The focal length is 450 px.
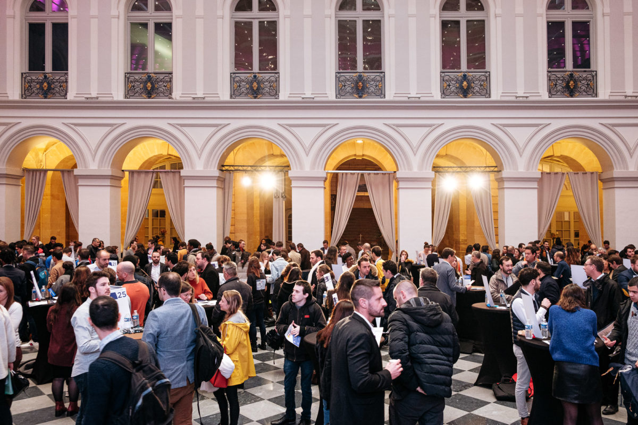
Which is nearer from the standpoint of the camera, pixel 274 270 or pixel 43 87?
pixel 274 270

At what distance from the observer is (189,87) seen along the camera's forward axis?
39.0 feet

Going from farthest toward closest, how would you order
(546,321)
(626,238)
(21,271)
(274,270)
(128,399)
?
(626,238) > (274,270) > (21,271) > (546,321) > (128,399)

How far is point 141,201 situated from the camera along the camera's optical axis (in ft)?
40.7

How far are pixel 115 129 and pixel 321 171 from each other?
5.61 m

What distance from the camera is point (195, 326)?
3.56 metres

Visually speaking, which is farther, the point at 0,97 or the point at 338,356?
the point at 0,97

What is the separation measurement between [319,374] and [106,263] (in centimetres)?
388

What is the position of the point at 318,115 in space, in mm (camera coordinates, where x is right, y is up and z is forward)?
(-21, 2587, 11867)

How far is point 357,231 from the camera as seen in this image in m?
18.1

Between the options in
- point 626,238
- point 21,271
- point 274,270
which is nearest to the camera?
point 21,271

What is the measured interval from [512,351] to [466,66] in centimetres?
908

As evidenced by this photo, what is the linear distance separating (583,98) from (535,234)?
12.5 ft

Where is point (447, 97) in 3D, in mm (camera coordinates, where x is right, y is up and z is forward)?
(3463, 3092, 11953)

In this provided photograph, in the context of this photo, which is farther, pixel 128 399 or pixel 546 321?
pixel 546 321

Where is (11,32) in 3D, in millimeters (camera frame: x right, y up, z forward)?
(-8261, 4848, 11953)

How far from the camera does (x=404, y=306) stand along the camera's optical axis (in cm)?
307

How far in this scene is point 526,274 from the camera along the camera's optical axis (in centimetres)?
446

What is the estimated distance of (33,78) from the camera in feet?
39.4

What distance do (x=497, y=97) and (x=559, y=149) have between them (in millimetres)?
3930

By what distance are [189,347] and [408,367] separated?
1.72 meters

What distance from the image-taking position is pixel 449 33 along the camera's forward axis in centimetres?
1227

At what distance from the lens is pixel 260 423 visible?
4.51 m
